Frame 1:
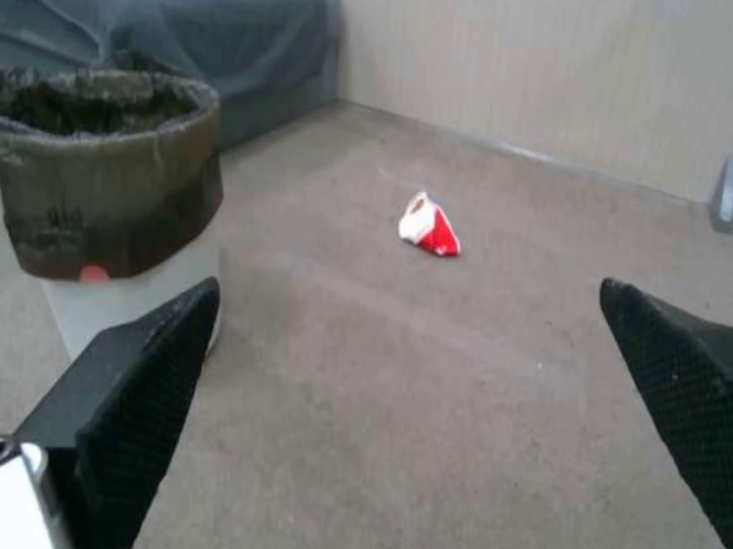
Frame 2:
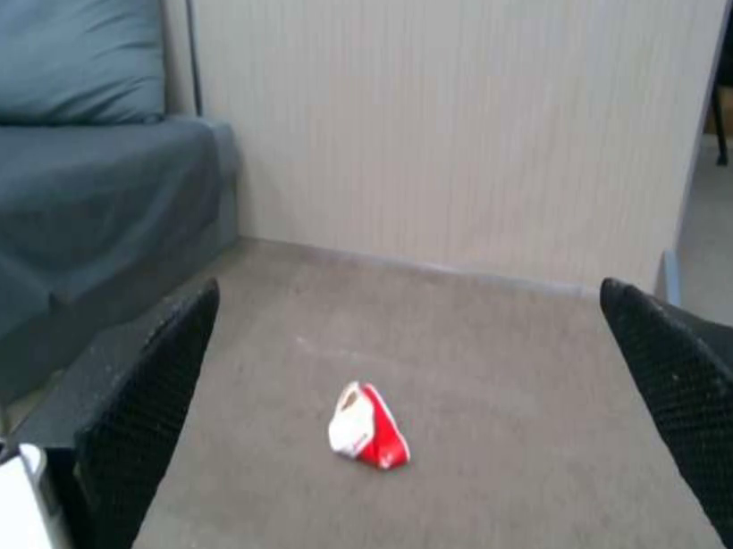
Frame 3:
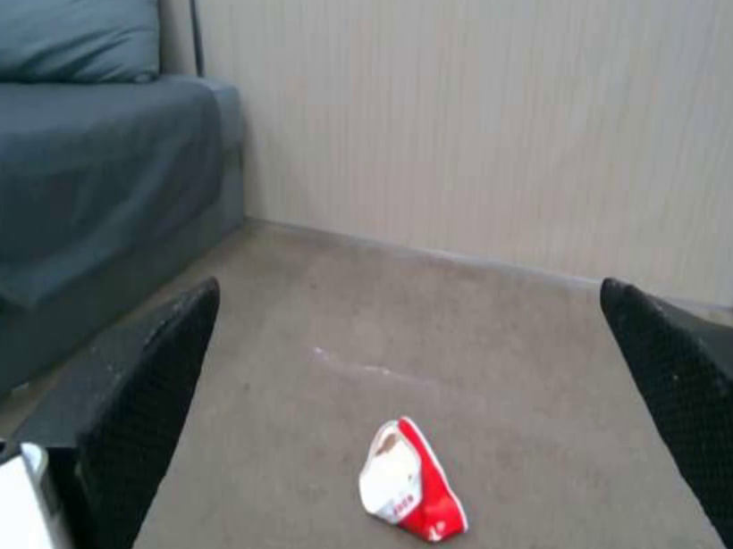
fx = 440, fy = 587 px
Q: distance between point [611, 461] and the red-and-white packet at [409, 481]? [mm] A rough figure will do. 309 millimeters
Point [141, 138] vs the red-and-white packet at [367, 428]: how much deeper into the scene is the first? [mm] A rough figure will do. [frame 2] 360 millimeters
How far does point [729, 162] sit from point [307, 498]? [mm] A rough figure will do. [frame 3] 948 millimeters
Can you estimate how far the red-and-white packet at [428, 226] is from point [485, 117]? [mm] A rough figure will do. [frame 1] 680 millimeters
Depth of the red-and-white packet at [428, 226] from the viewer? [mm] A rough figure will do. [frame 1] 919 millimeters
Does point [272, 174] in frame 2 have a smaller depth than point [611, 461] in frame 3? no
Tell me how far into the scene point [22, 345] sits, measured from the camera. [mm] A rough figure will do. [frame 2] 793 millimeters
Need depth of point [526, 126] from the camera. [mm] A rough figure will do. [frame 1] 1401 millimeters
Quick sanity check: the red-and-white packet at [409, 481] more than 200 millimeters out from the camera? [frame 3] yes
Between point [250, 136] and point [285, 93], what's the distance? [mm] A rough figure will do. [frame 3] 147 millimeters
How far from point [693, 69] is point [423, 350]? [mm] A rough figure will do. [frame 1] 1037 millimeters
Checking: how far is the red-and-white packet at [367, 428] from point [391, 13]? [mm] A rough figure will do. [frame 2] 813 millimeters
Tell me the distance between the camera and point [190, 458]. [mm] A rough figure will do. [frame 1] 487 millimeters
